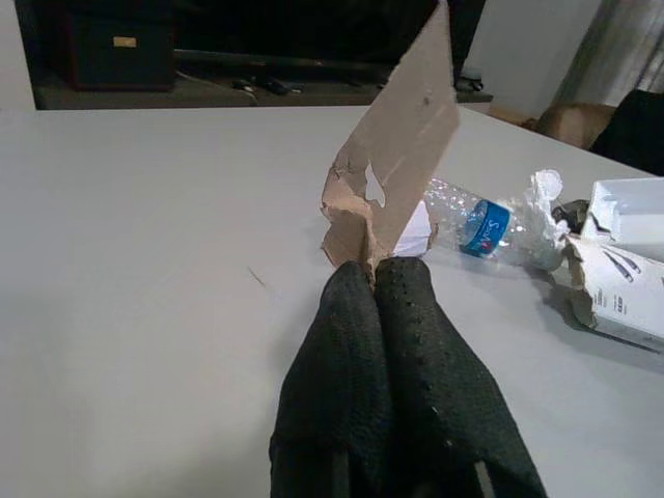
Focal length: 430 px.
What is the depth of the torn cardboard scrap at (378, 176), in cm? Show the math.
Real size ~ 7.3 cm
Endpoints: (332, 262), (449, 48)
Apparent size = sqrt((449 - 332)**2 + (262 - 48)**2) = 244 px
Distance = focal length * real size / apparent size = 430 * 7.3 / 244 = 12.9 cm
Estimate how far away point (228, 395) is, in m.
0.22
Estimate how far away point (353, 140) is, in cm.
12.2
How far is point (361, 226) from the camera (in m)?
0.11
